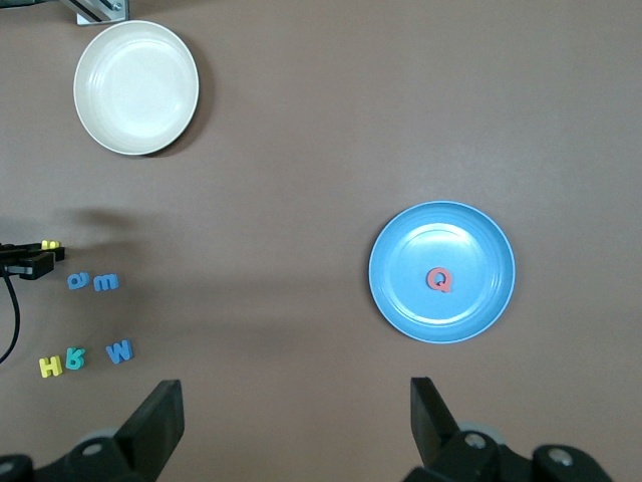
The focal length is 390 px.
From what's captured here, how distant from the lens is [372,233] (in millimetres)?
566

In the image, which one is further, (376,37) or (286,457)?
(286,457)

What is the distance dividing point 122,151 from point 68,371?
37.0 centimetres

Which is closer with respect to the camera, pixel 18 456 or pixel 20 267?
pixel 18 456

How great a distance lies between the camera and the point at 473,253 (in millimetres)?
544

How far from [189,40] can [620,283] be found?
716 mm

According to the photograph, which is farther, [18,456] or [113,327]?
[113,327]

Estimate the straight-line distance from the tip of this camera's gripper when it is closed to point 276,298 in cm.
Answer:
42.7

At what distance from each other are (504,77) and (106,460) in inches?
24.00

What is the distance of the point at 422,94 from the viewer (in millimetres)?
552

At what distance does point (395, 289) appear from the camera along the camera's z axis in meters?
0.557

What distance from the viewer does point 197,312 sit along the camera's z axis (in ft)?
1.971

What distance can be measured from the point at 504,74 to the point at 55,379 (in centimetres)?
83.8

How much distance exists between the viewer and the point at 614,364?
1.752 ft

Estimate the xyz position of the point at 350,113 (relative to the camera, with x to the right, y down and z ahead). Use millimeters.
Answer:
(40, -187, 564)

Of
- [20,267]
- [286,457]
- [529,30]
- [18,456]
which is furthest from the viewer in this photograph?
[286,457]

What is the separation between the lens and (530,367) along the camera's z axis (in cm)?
54.7

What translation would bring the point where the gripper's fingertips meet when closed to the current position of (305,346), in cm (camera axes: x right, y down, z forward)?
(-1.6, 9.7, 41.9)

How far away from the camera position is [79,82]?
23.21 inches

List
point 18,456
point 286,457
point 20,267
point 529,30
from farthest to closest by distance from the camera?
1. point 286,457
2. point 529,30
3. point 20,267
4. point 18,456

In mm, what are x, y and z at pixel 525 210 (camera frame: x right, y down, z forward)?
(283, -45, 541)

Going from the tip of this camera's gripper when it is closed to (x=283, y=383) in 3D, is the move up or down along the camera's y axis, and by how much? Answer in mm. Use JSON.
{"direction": "down", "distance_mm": 154}

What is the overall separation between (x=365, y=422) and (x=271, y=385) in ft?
0.499

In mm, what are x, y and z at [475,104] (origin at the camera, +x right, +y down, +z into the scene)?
(216, -194, 545)

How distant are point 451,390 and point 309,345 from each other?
217 millimetres

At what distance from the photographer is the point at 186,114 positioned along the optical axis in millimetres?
575

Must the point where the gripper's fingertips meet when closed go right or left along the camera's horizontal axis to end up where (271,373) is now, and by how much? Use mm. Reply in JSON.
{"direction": "left", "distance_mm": 68}
